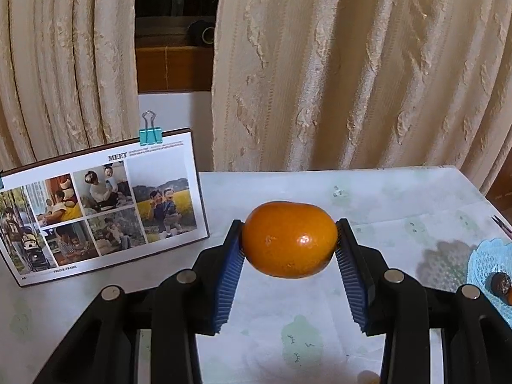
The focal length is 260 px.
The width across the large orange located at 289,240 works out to 4cm.
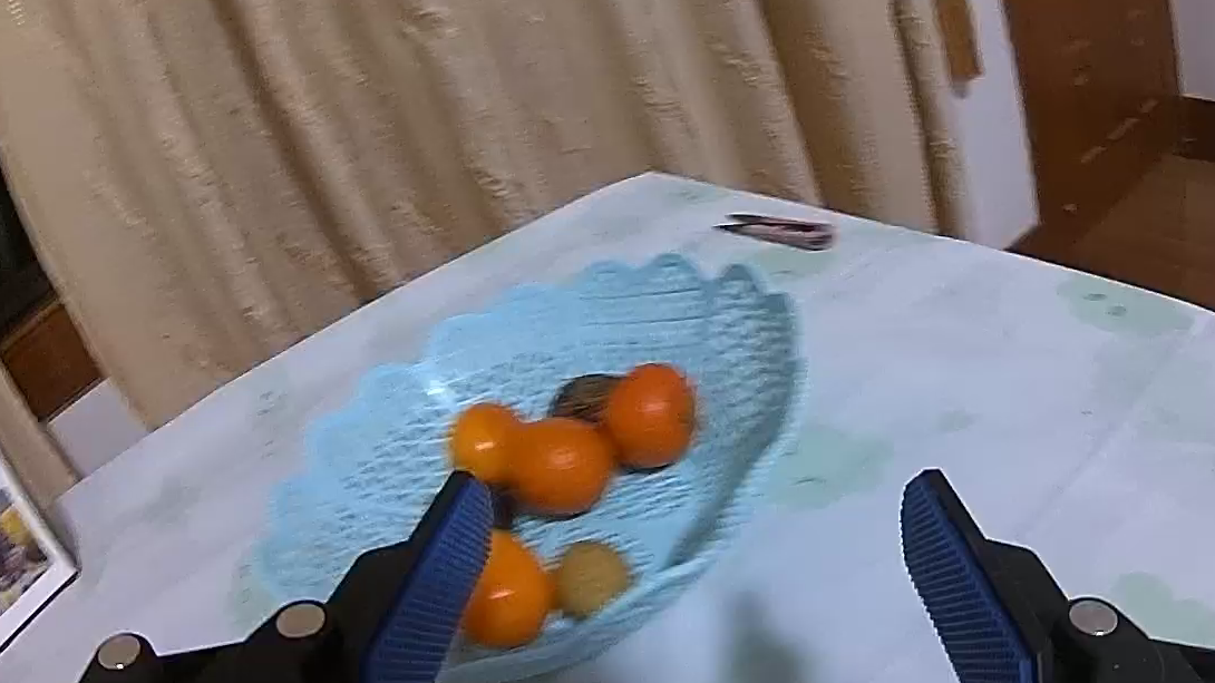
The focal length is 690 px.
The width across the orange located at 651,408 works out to 3cm.
